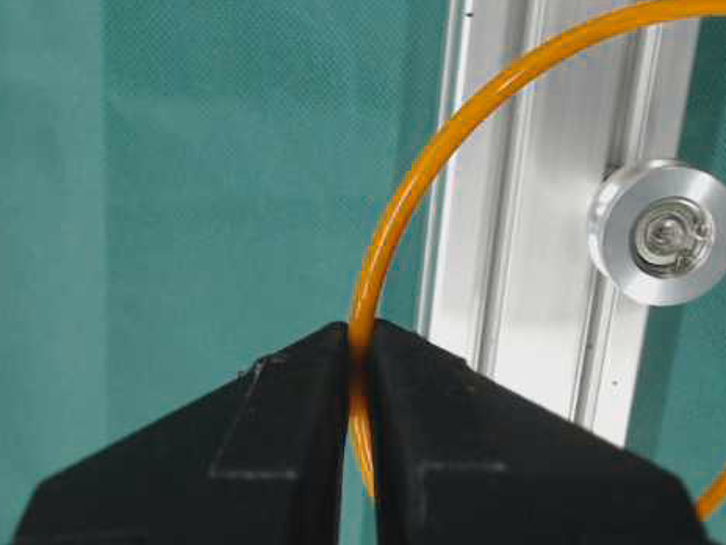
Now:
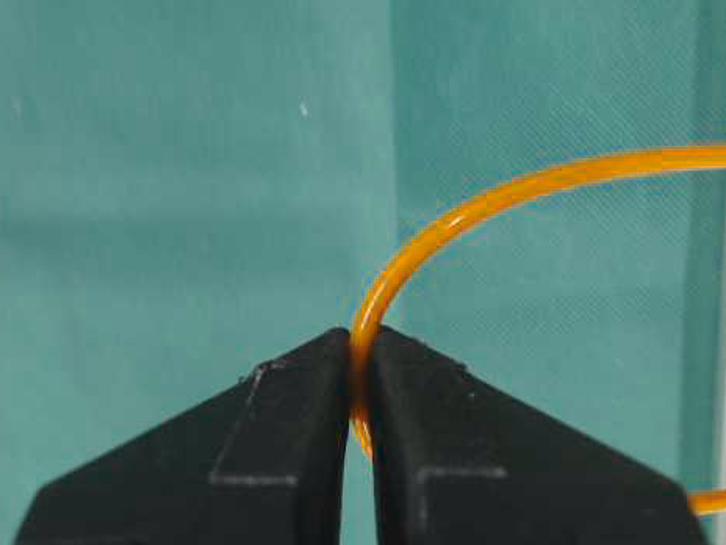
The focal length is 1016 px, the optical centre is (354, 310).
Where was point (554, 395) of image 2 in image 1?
[260, 297]
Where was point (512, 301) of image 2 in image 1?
[221, 199]
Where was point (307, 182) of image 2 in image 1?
[14, 56]
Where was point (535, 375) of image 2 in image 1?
[242, 276]
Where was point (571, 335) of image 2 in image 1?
[279, 239]
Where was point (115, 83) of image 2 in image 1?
out of view
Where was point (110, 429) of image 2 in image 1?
out of view
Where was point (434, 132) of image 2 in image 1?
[147, 17]
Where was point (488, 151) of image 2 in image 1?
[202, 43]
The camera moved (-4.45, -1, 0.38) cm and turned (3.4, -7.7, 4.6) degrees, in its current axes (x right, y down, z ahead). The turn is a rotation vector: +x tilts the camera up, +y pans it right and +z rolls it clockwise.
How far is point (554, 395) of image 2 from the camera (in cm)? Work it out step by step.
Match in image 1: (260, 297)
Lens distortion: small
Without the rotation = (260, 297) rotated by (-3.4, 7.7, -4.6) degrees = (398, 359)
Disparity in x = 398 - 554 = -156 px
Pixels from centre = 398 - 354 = 44 px
Depth = (focal length × move right - pixels from centre × move ahead) / disparity = (1016 × (-4.45) - 44 × 0.38) / (-156) = (-4521.2 - 16.72) / (-156) = -4537.92 / (-156) = 29.1 cm
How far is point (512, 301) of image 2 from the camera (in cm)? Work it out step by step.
Match in image 1: (221, 199)
Lens distortion: small
Without the rotation = (221, 199) rotated by (-3.4, 7.7, -4.6) degrees = (353, 266)
Disparity in x = 353 - 512 = -159 px
Pixels from centre = 353 - 354 = -1 px
Depth = (focal length × move right - pixels from centre × move ahead) / disparity = (1016 × (-4.45) - (-1) × 0.38) / (-159) = (-4521.2 - (-0.38)) / (-159) = -4520.82 / (-159) = 28.4 cm
